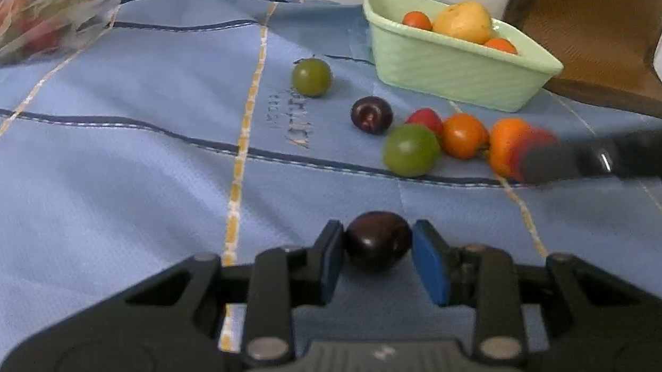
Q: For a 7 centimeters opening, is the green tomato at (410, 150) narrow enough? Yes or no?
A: Yes
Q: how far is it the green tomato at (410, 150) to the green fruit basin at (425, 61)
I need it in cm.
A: Approximately 11.0 centimeters.
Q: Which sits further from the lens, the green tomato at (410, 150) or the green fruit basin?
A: the green fruit basin
